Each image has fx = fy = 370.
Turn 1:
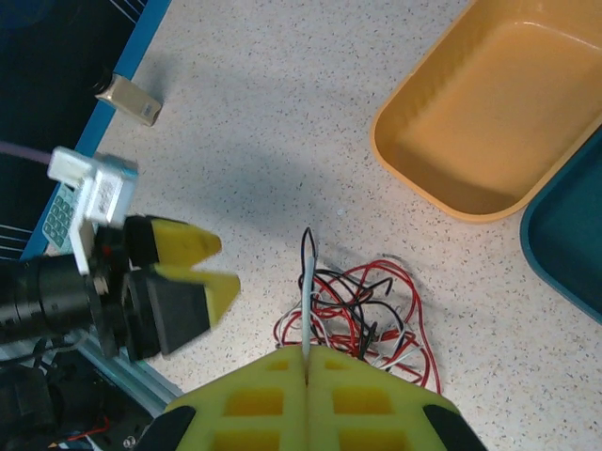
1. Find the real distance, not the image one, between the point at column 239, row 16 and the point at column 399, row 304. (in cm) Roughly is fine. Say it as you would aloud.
forty-nine centimetres
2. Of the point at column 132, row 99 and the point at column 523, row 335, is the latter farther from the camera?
nope
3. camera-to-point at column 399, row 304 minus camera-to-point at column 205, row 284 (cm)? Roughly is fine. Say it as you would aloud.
fourteen centimetres
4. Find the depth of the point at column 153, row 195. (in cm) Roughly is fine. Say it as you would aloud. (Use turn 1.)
fifty-five centimetres
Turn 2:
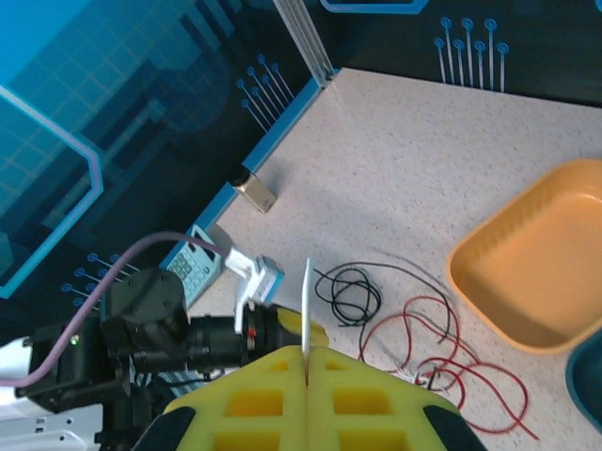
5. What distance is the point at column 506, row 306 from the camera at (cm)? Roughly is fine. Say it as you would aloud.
forty-seven centimetres
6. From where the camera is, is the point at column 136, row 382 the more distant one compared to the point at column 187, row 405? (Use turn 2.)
yep
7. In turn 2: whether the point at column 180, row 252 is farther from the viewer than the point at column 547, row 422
yep
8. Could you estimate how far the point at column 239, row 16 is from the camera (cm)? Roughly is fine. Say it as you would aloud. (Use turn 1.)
fifty-seven centimetres
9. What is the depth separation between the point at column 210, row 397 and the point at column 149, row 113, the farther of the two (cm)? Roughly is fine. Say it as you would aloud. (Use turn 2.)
sixty-one centimetres
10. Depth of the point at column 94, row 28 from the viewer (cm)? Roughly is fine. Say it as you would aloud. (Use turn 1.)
sixty-two centimetres
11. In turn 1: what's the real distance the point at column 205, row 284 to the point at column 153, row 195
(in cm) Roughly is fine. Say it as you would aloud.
thirty-six centimetres
